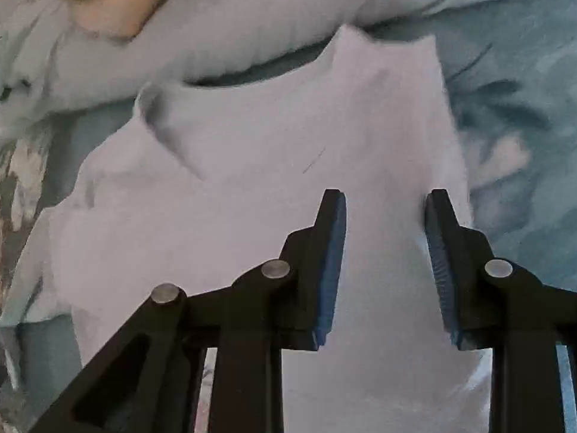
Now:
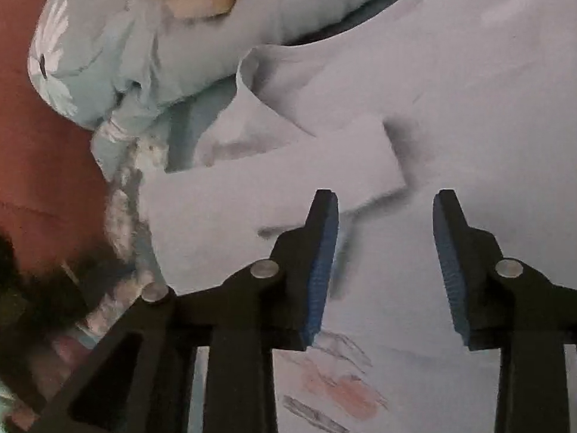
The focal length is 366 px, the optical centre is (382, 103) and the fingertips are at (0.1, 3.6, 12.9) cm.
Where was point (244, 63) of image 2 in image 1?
[143, 93]
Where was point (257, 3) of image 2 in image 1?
[165, 35]
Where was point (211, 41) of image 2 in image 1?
[112, 61]
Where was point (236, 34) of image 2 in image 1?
[138, 61]
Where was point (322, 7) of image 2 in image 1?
[229, 55]
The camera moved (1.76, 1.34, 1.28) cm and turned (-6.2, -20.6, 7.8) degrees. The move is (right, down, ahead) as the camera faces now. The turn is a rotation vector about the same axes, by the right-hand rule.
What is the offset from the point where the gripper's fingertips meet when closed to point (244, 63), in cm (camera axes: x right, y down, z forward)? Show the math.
Same point in image 1: (143, 93)
Lens distortion: too large to triangulate
Depth by eye ≈ 25.5 cm
Right of the camera ≈ -10.2 cm
Down from the camera ≈ -2.9 cm
From the fingertips = (right, down, depth) - fingertips = (-10.2, -2.9, 25.5) - (0.1, 3.6, 12.9) = (-10.3, -6.5, 12.6) cm
Between the fingers? no
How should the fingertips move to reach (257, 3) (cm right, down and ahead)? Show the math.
Same point in image 1: (165, 35)
Lens distortion: too large to triangulate
Depth by eye ≈ 25.1 cm
Right of the camera ≈ -9.2 cm
Down from the camera ≈ -7.3 cm
From the fingertips = (right, down, depth) - fingertips = (-9.2, -7.3, 25.1) - (0.1, 3.6, 12.9) = (-9.3, -10.9, 12.2) cm
Between the fingers? no
